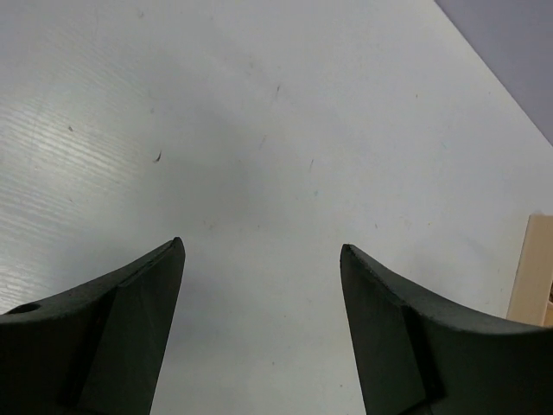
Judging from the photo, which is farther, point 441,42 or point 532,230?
point 532,230

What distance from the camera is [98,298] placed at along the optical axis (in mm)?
83

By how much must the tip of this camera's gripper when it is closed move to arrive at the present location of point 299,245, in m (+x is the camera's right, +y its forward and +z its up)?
(0.033, 0.225, -0.022)

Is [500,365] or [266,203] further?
[266,203]

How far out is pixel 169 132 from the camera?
0.987 feet

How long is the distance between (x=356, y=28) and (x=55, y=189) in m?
0.37

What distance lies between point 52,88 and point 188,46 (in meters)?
0.12

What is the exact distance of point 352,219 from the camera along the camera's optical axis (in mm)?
412

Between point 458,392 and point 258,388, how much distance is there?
0.34 metres

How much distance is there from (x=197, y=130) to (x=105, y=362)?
25.8cm

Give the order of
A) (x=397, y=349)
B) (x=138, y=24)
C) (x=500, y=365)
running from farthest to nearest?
(x=138, y=24)
(x=397, y=349)
(x=500, y=365)

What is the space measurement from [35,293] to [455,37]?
2.023 ft

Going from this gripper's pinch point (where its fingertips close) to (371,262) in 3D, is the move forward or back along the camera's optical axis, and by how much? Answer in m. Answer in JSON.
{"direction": "back", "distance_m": 0.031}

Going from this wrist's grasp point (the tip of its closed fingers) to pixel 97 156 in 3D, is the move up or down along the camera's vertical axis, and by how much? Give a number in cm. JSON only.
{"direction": "up", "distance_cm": 6.1}

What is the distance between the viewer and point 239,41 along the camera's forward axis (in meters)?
0.33

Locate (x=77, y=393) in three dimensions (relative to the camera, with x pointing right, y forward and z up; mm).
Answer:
(-43, 73, -40)

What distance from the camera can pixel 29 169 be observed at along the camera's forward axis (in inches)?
9.83

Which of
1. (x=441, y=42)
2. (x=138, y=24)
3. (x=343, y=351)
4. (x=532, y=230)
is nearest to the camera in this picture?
(x=138, y=24)

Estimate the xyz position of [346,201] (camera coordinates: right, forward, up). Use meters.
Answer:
(0.085, 0.406, 0.009)

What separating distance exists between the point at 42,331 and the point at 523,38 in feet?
2.15

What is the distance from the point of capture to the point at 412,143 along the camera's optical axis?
0.46 metres

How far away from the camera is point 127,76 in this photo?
0.925 ft

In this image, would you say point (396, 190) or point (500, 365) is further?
point (396, 190)

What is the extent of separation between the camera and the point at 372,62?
42.4cm

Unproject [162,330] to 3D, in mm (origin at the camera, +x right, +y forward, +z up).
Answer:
(-41, 123, -44)

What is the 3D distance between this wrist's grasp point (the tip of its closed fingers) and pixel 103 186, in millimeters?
188

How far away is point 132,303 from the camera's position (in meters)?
0.10
